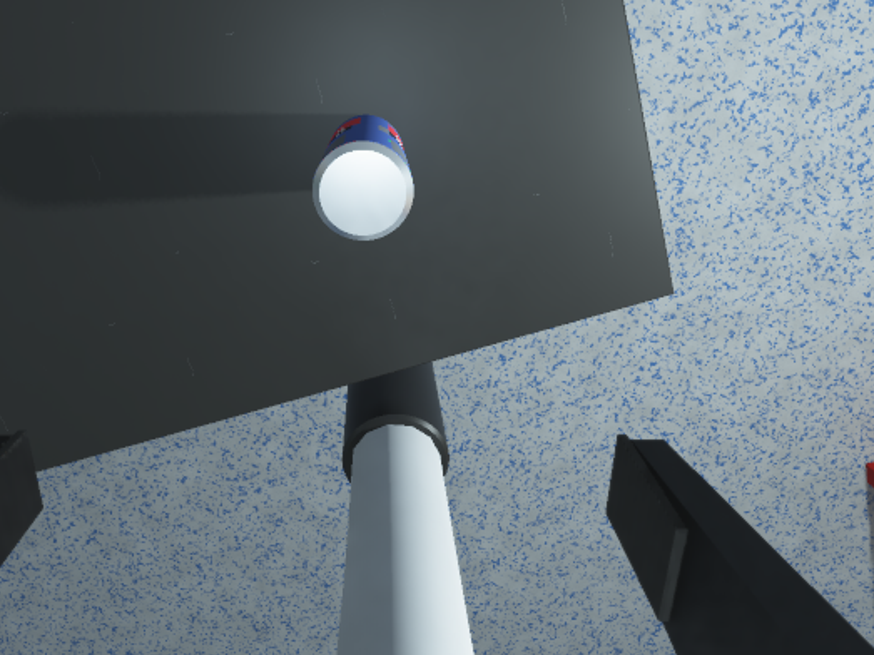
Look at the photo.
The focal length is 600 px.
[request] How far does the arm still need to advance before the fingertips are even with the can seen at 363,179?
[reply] About 21.2 centimeters.
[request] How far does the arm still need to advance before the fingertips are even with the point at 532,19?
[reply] About 34.7 centimeters.
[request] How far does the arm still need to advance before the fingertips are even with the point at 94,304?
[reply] About 34.5 centimeters.
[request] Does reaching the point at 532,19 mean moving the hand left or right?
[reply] Right, no doubt.
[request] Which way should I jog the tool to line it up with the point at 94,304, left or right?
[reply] Hmm, left.
